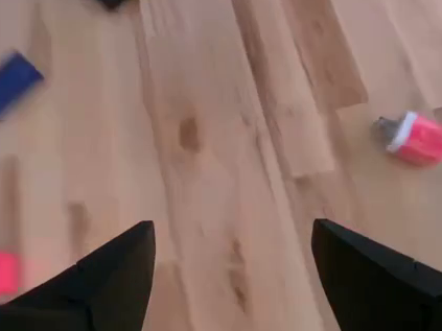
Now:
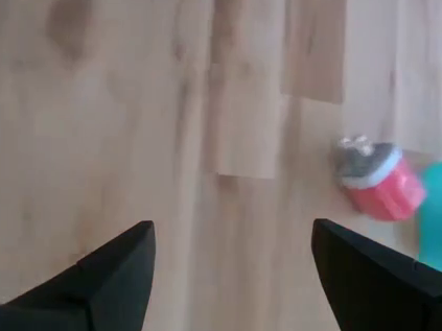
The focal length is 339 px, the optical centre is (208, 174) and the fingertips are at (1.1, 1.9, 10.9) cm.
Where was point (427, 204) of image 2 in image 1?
out of view
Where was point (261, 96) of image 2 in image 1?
[305, 122]
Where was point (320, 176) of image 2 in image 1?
[369, 153]
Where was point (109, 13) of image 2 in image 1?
[205, 120]
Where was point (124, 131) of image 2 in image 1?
[232, 176]
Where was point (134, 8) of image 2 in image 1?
[216, 111]
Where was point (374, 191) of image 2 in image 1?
[406, 148]
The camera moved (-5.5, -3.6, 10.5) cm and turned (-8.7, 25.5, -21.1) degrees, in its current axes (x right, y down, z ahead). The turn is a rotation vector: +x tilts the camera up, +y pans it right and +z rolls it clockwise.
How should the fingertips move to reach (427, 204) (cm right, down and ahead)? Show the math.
In image 1: out of view, so can't triangulate
Depth by eye ≈ 21.3 cm
Right of the camera = (x - centre x) · depth / focal length = (427 - 208) · 21.3 / 339 = 13.8 cm
Down from the camera = (y - centre y) · depth / focal length = (204 - 174) · 21.3 / 339 = 1.9 cm
Offset = (right, down, depth) - fingertips = (13.8, 1.9, 21.3) - (1.1, 1.9, 10.9) = (12.7, 0.0, 10.4) cm
Would closing now pinch that exact spot? no
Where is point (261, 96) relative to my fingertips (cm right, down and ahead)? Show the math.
In image 1: (305, 122)
Lens distortion: small
With the camera's turn undone = (305, 122) rotated by (8.7, -25.5, 21.1) degrees = (176, 82)
Parallax in x = 176 - 261 = -85 px
Pixels from centre = 176 - 208 = -32 px
Depth = (focal length · move right - pixels from centre · move ahead) / parallax = (339 · (-5.5) - (-32) · 10.5) / (-85) = (-1864.5 - (-336)) / (-85) = -1528.5 / (-85) = 18.0 cm
Right of the camera = (x - centre x) · depth / focal length = (261 - 208) · 18.0 / 339 = 2.8 cm
Down from the camera = (y - centre y) · depth / focal length = (96 - 174) · 18.0 / 339 = -4.1 cm
Offset = (right, down, depth) - fingertips = (2.8, -4.1, 18.0) - (1.1, 1.9, 10.9) = (1.7, -6.0, 7.1) cm
Would closing now pinch that exact spot? no
